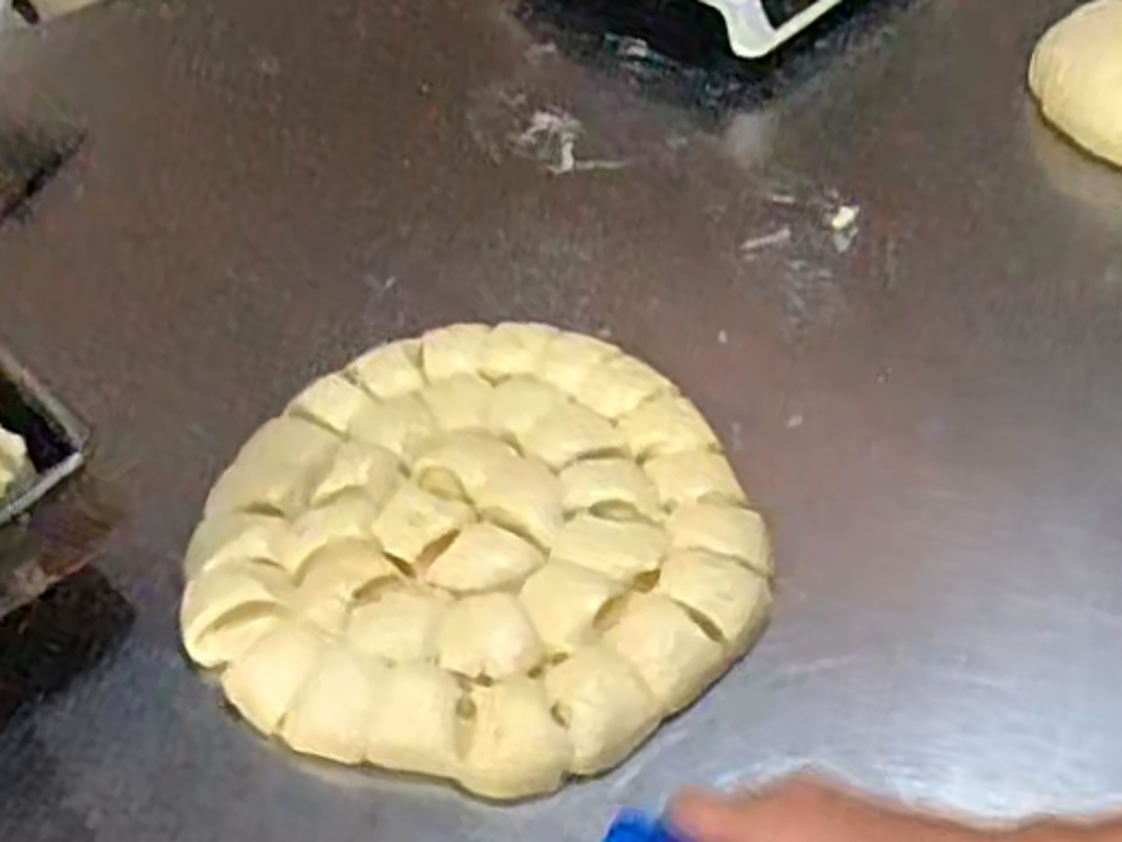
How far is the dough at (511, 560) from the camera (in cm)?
71.6
